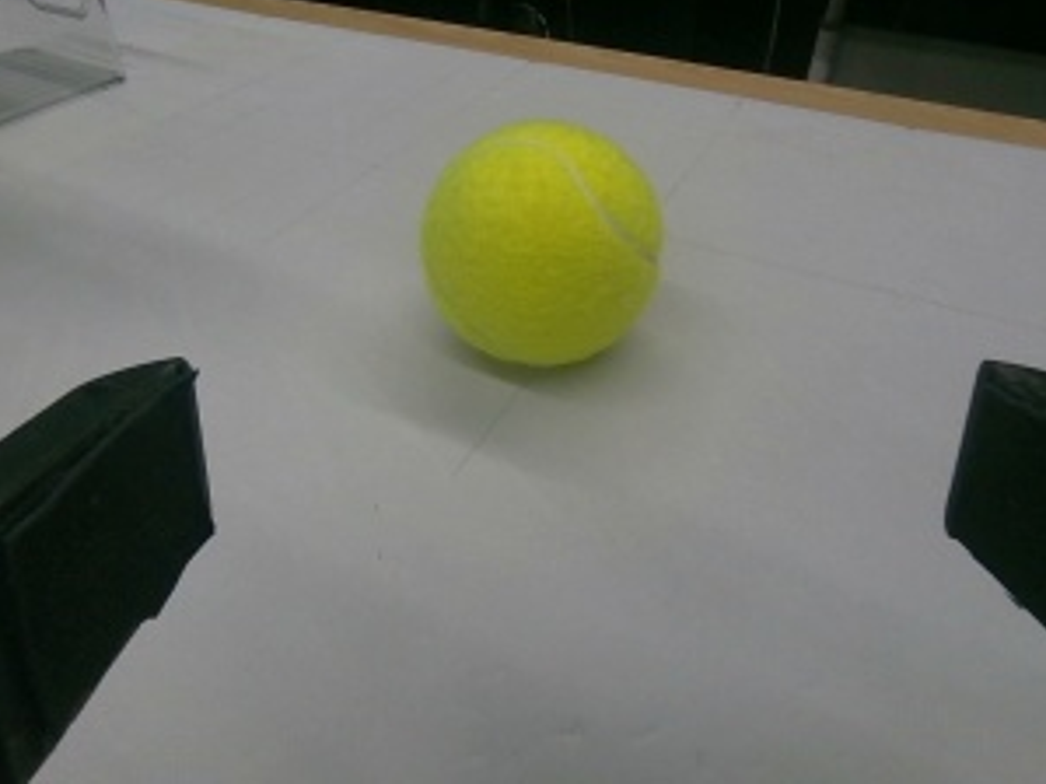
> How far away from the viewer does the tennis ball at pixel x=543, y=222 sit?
18.0 centimetres
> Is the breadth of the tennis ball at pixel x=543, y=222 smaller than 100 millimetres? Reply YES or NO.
YES
